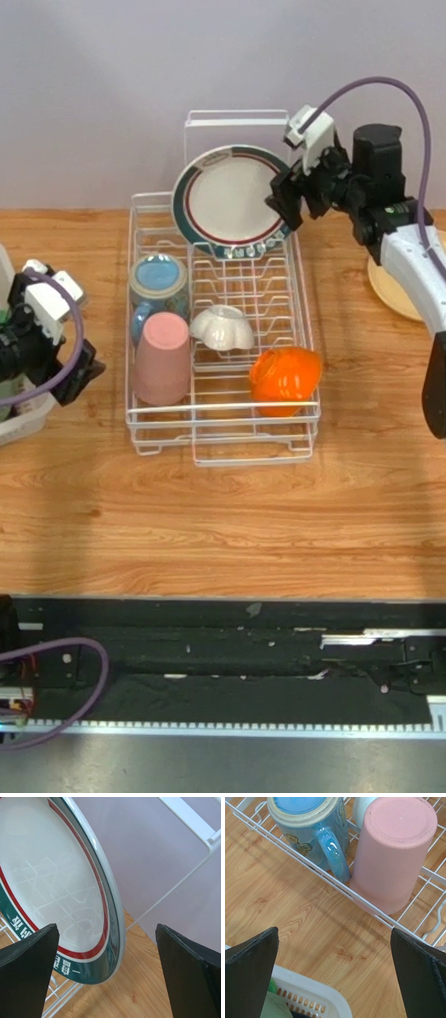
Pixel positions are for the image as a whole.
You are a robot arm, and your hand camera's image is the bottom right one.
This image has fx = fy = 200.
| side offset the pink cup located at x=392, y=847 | 4.7 cm to the right |
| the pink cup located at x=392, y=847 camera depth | 16.2 cm |
